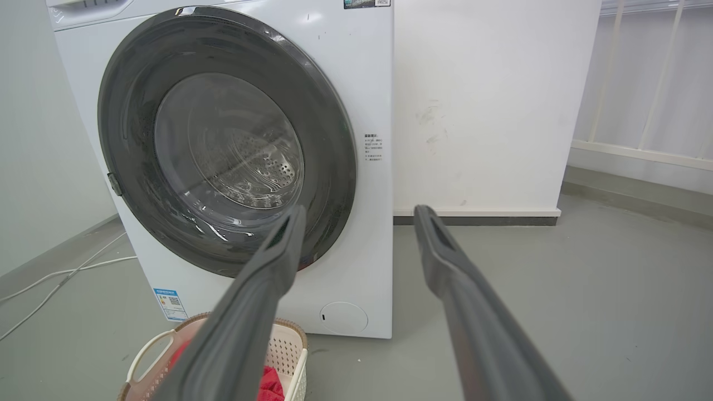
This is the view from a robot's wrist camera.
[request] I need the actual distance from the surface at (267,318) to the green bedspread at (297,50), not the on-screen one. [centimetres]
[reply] I don't see a green bedspread.
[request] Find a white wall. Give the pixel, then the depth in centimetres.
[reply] (490,112), 97.1 cm
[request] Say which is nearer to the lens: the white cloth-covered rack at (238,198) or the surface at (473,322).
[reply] I can't tell, because I don't see any white cloth-covered rack.
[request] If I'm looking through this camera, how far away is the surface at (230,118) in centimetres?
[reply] 50.7 cm
